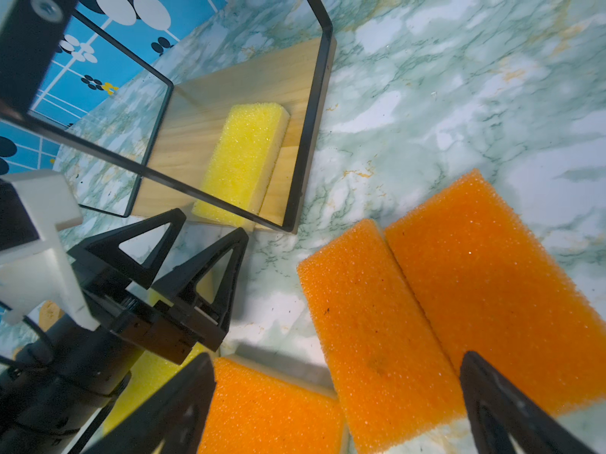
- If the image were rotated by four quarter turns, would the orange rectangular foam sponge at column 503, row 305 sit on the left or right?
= right
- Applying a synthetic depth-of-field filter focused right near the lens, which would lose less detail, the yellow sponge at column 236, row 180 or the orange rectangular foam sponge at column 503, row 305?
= the orange rectangular foam sponge
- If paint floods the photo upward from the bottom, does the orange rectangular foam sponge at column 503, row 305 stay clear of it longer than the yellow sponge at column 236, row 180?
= no
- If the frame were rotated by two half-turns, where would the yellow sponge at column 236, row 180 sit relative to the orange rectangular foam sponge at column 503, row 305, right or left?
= left
